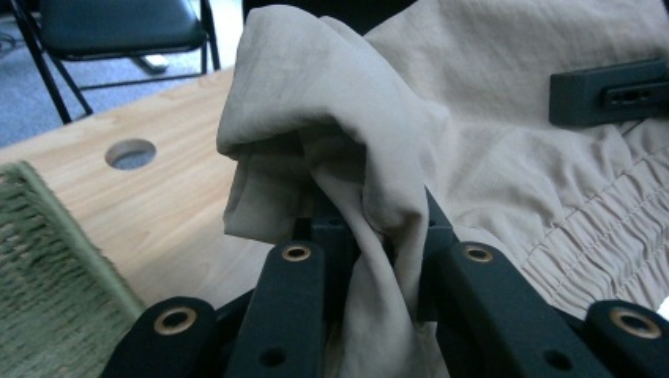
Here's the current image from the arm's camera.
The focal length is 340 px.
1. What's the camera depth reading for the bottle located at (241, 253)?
I can't tell, because I don't see any bottle.
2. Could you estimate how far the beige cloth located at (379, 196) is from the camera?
~0.082 meters
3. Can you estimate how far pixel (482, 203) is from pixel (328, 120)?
~0.081 meters
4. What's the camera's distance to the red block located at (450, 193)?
I don't see a red block.
